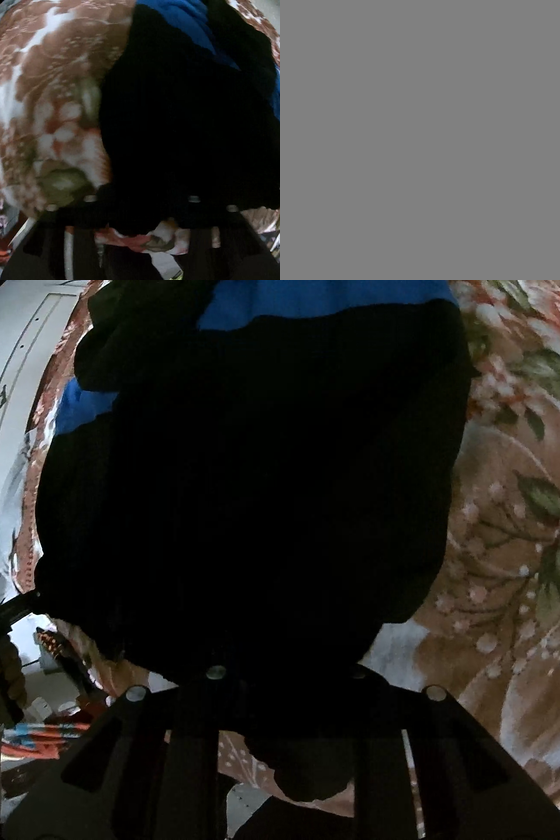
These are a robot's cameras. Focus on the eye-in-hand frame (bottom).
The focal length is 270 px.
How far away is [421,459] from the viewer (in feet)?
0.403

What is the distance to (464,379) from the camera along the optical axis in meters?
0.107

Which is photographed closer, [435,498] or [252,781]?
[435,498]

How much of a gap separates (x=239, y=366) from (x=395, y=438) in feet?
0.375

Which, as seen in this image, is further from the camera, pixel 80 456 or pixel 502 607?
pixel 80 456

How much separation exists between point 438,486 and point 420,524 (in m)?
0.026

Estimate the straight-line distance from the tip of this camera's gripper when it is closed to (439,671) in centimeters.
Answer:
10.3

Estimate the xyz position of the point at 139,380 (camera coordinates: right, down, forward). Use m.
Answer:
(-0.146, -0.182, 0.195)

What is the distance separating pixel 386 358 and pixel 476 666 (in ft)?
0.651

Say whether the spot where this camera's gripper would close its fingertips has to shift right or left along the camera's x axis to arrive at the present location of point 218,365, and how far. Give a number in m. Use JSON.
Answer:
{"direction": "left", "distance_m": 0.052}

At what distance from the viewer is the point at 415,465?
12.4cm

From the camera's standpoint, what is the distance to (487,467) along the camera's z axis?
11.4 centimetres

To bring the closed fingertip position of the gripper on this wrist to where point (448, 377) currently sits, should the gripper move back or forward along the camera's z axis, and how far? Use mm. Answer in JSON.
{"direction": "back", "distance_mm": 24}

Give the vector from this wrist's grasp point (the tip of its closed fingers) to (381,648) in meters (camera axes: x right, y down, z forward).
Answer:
(0.059, 0.021, 0.024)

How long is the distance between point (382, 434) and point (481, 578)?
10.1 centimetres

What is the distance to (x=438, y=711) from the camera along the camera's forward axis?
6.2 cm

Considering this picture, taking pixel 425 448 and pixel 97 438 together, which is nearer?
pixel 425 448

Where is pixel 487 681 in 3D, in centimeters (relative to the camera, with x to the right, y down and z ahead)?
(13.5, 8.0, 11.9)

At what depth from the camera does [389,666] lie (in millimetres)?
151

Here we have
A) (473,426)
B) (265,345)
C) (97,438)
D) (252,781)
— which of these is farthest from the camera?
(97,438)

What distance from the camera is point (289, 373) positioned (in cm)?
13.3

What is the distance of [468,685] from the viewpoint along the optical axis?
12.6 cm

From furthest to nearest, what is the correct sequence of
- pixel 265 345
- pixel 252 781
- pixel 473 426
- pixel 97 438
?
pixel 97 438 → pixel 252 781 → pixel 265 345 → pixel 473 426

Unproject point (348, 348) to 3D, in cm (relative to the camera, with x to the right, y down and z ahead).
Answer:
(4.1, -13.0, 12.0)

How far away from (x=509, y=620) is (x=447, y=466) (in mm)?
103

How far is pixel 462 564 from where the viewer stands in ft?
0.418

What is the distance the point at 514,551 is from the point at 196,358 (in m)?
0.272
